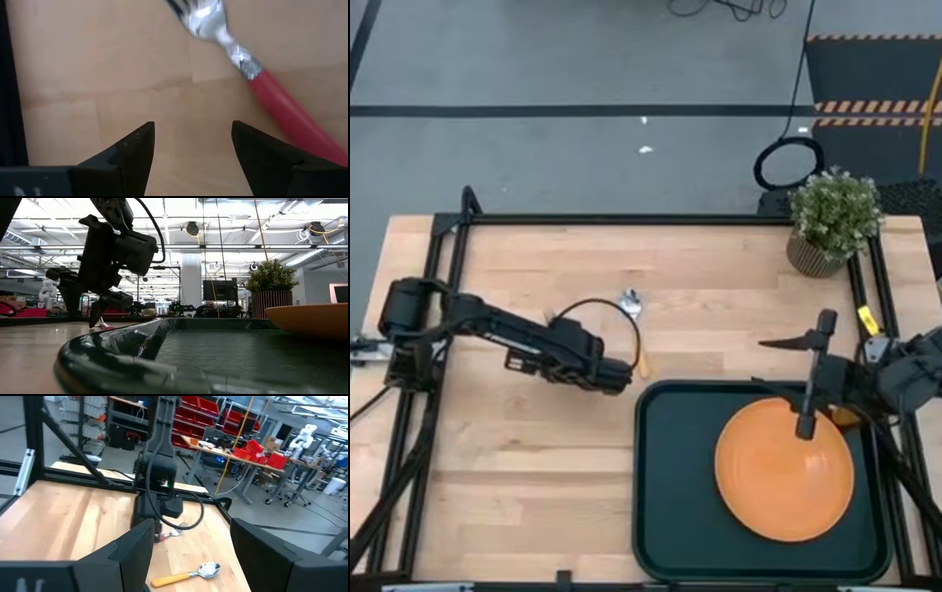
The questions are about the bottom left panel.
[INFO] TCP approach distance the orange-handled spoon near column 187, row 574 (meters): 0.24
